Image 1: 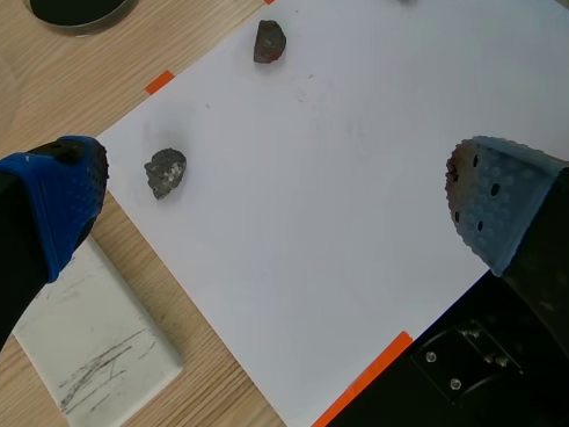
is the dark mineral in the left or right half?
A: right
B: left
B: left
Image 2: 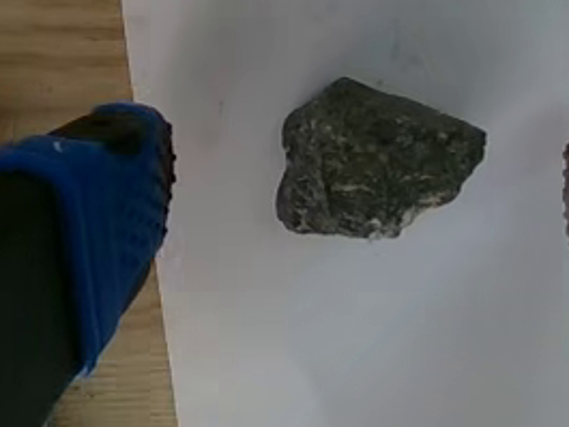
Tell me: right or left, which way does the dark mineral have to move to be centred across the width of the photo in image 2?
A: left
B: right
A: left
